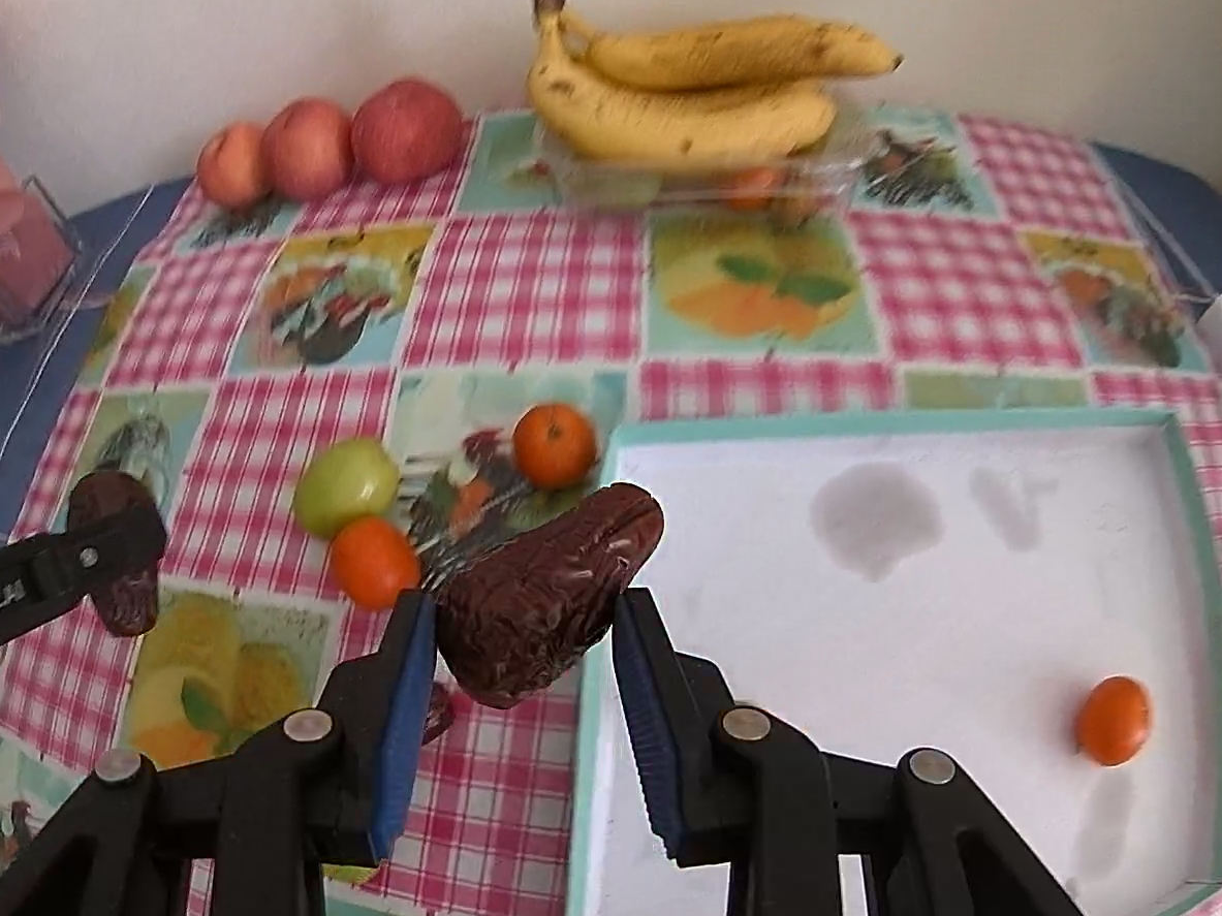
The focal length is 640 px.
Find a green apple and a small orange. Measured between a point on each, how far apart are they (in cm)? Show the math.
Green apple: pixel (351, 482), depth ~ 26.4 cm
Small orange: pixel (552, 436), depth ~ 26.0 cm
Difference in the image plane ~ 8.7 cm
Depth difference = 26.4 - 26.0 = 0.4 cm
Distance = sqrt(difference in the image plane**2 + depth difference**2) = sqrt(8.7**2 + 0.4**2) = 8.7 cm
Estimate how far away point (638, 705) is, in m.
0.095
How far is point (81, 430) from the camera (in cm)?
38.0
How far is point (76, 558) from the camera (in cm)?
14.1
